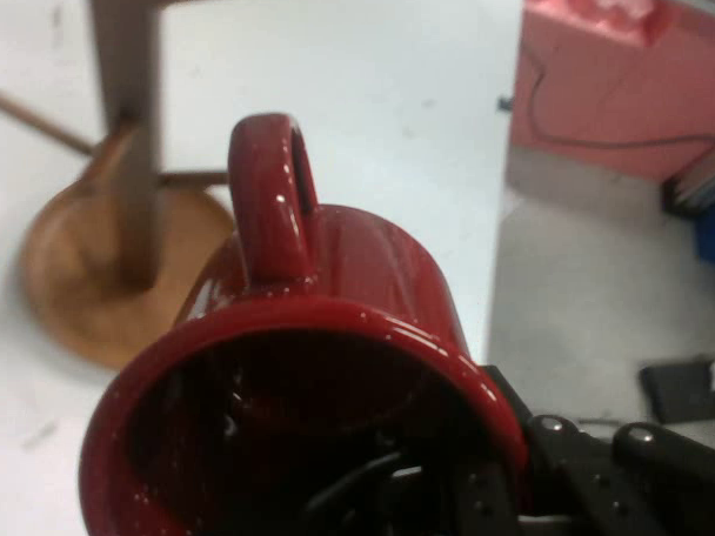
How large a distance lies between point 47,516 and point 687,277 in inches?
49.46

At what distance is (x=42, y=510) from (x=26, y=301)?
0.13 metres

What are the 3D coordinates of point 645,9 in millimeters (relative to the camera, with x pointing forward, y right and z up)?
(1104, 444, 400)

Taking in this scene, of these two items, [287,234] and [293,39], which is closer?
[287,234]

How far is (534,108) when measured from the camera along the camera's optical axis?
1.28 meters

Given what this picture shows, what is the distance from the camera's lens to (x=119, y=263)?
1.590ft

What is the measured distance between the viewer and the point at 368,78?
62.1cm

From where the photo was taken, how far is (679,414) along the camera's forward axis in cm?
121.7

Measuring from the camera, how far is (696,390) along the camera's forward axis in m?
1.24

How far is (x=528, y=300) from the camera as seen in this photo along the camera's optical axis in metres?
1.25

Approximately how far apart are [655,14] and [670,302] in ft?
1.72

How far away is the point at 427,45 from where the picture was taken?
65.5cm

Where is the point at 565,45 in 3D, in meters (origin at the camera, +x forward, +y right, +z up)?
(1.142, 0.332, 0.357)

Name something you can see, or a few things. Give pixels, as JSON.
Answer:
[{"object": "red handle", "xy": [272, 195]}]

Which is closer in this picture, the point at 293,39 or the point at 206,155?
the point at 206,155

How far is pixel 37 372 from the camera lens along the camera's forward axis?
17.64 inches

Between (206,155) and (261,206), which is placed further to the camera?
(206,155)

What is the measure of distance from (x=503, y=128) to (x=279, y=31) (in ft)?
0.70
